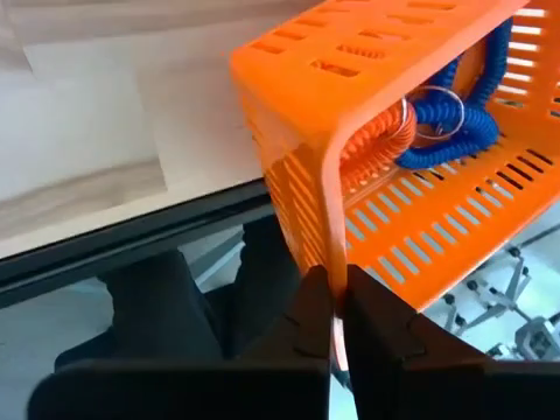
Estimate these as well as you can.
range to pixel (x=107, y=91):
12.1 cm.
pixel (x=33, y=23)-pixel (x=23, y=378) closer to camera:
Pixel (x=33, y=23).
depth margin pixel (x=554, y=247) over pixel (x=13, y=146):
246.3 cm.
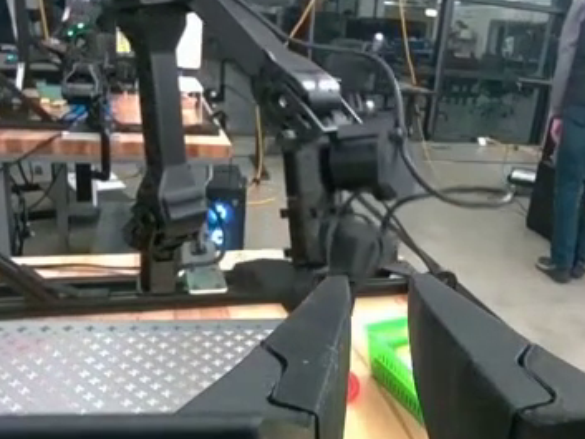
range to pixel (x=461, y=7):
490.3 cm.
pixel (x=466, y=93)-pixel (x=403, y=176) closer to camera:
Pixel (x=403, y=176).
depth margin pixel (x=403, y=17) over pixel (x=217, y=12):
424.5 cm.
